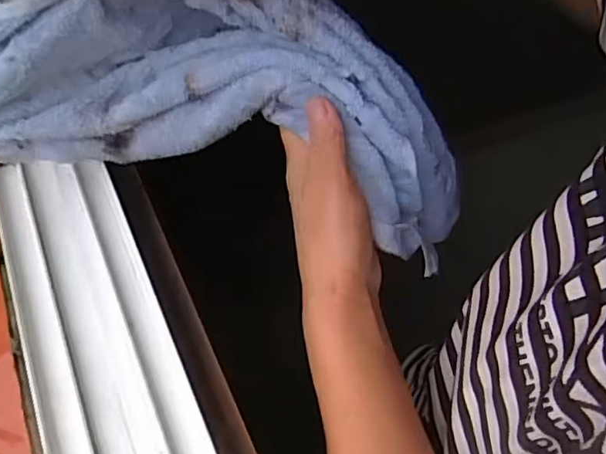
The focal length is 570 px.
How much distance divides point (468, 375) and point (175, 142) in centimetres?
22.3

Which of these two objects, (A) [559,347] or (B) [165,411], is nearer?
(A) [559,347]

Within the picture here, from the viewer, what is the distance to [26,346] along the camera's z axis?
316mm

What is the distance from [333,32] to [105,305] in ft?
0.67

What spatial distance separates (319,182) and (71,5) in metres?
0.15

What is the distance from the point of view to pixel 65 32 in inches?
12.19

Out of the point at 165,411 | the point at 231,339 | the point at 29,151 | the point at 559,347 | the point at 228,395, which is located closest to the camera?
the point at 559,347

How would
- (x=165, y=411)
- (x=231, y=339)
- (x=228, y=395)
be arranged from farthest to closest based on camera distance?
(x=231, y=339), (x=228, y=395), (x=165, y=411)

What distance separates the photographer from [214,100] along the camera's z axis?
0.35 meters

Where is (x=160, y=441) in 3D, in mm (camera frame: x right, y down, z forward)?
(-68, 103, 273)

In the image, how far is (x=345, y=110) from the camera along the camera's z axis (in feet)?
1.11

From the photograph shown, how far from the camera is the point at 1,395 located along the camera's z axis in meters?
0.30

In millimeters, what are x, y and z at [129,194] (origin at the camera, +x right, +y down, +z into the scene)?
(-122, -23, 412)

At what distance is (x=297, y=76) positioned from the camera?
0.34 metres

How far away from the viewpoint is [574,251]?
263 millimetres

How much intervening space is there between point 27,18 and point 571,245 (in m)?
0.29

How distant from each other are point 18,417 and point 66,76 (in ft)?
0.62

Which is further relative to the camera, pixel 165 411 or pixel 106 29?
pixel 106 29

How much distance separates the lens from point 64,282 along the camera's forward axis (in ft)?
1.11

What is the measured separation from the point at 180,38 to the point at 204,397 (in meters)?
0.22

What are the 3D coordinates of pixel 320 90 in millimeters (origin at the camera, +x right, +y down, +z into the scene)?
(11, -80, 337)

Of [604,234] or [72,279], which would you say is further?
[72,279]

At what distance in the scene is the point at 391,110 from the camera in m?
0.35
